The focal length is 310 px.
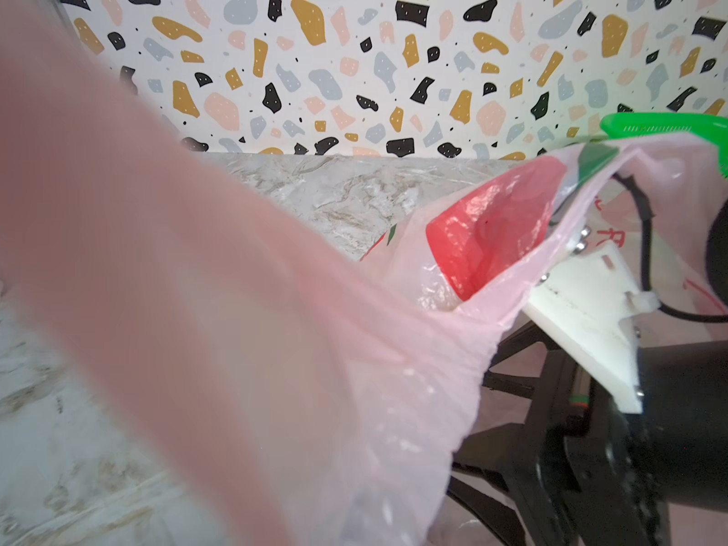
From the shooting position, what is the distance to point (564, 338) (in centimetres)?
11.1

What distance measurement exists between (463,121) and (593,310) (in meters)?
0.569

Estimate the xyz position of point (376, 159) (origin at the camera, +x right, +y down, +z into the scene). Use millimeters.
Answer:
(23, -199, 587)

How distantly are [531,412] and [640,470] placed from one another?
0.137ft

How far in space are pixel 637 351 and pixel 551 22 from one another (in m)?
0.589

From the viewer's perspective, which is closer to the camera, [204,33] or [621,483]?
[621,483]

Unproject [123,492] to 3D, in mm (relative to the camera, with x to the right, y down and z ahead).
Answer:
(-175, 149, 216)

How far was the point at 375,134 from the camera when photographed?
607 mm

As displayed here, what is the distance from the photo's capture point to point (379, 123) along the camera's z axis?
23.40 inches

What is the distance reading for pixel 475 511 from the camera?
0.142 meters

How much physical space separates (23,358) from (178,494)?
0.211m

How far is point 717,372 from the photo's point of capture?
103 millimetres

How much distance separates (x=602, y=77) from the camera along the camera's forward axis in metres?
0.562

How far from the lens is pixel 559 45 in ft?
1.735

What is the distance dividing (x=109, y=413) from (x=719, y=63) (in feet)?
3.284

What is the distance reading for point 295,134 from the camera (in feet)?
1.961

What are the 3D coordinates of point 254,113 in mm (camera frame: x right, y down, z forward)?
(-199, -269, 570)

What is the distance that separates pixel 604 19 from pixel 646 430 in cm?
65.4

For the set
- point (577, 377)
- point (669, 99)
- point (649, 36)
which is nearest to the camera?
point (577, 377)

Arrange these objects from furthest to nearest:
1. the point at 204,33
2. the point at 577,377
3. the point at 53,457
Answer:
the point at 204,33 → the point at 53,457 → the point at 577,377

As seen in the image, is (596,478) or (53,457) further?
(53,457)

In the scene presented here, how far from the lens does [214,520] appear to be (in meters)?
0.206
